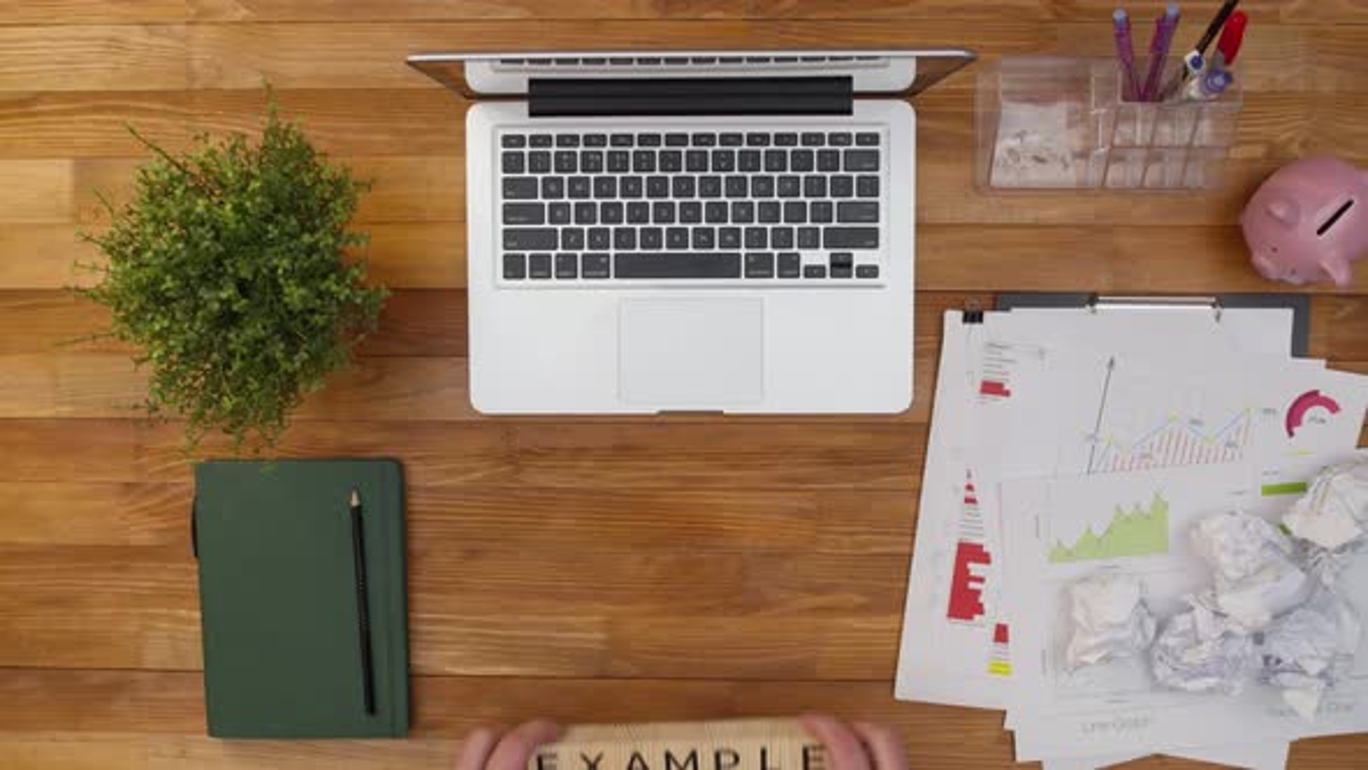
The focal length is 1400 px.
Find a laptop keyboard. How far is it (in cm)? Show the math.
Position in the image: (692, 207)
Edges: (497, 207), (882, 207)
Size in pixels = 882 − 497 = 385 px
Actual size ≈ 27.4 cm
Depth = focal length × actual size ÷ size in pixels = 1400 × 27.4 ÷ 385 = 99.6 cm
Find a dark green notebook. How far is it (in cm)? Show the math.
Position in the image: (300, 597)
Edges: (290, 460), (309, 736)
Size in pixels = √((309 − 290)² + (736 − 460)²) = 277 px
Actual size ≈ 21.2 cm
Depth = focal length × actual size ÷ size in pixels = 1400 × 21.2 ÷ 277 = 107.1 cm
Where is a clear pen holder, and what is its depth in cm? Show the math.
Position in the image: (1095, 128)
Edges: (977, 119), (1234, 140)
Size in pixels = √((1234 − 977)² + (140 − 119)²) = 258 px
Actual size ≈ 19.3 cm
Depth = focal length × actual size ÷ size in pixels = 1400 × 19.3 ÷ 258 = 104.7 cm
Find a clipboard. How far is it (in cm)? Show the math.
Position in the image: (1176, 304)
Edges: (998, 295), (1308, 316)
Size in pixels = √((1308 − 998)² + (316 − 295)²) = 311 px
Actual size ≈ 23.4 cm
Depth = focal length × actual size ÷ size in pixels = 1400 × 23.4 ÷ 311 = 105.3 cm
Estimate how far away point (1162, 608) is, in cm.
106.6
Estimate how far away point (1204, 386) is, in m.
1.05
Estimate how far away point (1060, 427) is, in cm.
105.9
